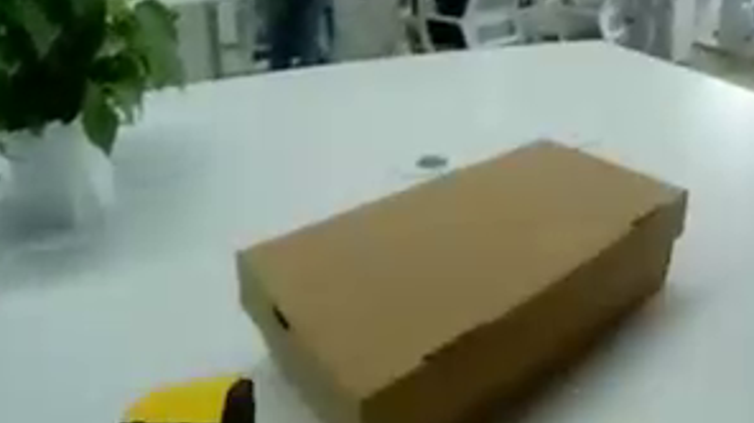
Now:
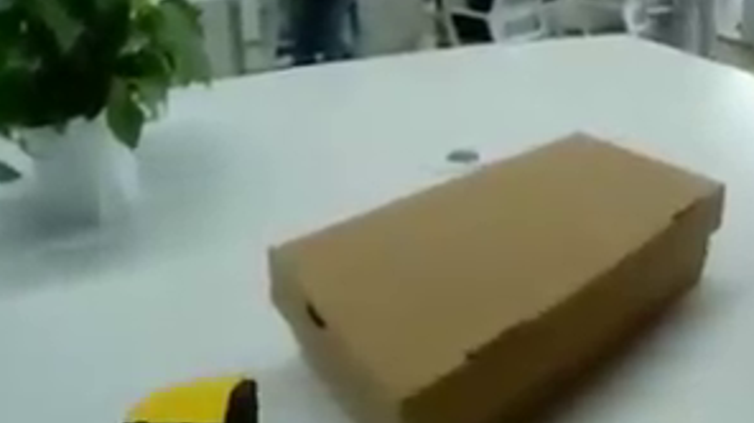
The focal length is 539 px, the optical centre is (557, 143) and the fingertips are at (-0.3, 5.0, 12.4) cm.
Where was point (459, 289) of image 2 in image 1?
[420, 292]
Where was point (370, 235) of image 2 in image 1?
[336, 240]
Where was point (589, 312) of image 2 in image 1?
[549, 316]
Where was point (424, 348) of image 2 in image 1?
[384, 350]
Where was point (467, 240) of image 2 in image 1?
[429, 245]
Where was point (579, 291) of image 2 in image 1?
[537, 296]
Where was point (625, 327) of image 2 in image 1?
[586, 332]
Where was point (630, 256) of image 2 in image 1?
[588, 262]
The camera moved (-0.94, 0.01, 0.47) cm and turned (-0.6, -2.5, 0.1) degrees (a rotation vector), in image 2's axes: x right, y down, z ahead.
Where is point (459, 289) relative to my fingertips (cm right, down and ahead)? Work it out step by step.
Match in image 1: (420, 292)
Lens distortion: too large to triangulate
Depth by eye: about 28.2 cm
Right of the camera: about -5.3 cm
Down from the camera: about 7.9 cm
Offset = (right, down, depth) - fingertips = (-5.3, 7.9, 28.2) - (-0.3, 5.0, 12.4) = (-5.0, 2.9, 15.8) cm
Would the fingertips close on that exact spot? no
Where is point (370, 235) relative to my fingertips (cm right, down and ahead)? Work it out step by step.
Match in image 1: (336, 240)
Lens distortion: too large to triangulate
Depth by eye: about 32.2 cm
Right of the camera: about -11.7 cm
Down from the camera: about 5.8 cm
Offset = (right, down, depth) - fingertips = (-11.7, 5.8, 32.2) - (-0.3, 5.0, 12.4) = (-11.4, 0.8, 19.8) cm
Would the fingertips close on that exact spot? no
